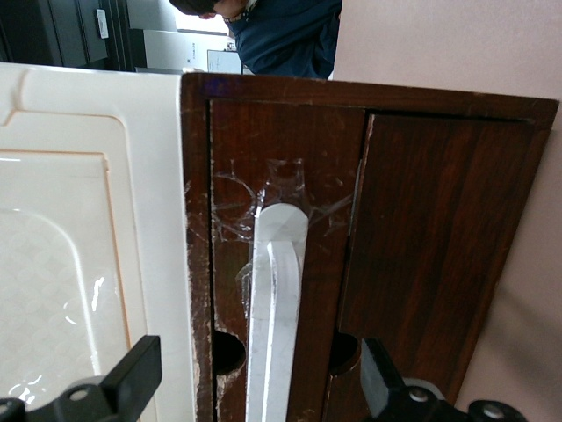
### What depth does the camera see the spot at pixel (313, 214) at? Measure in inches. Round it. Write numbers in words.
Eight inches

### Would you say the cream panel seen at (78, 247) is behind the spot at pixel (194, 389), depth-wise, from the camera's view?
No

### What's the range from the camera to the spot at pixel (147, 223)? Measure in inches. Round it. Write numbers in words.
Eight inches

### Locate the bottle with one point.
Bottle not found

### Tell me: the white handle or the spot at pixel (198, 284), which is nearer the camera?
The white handle

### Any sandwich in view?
No

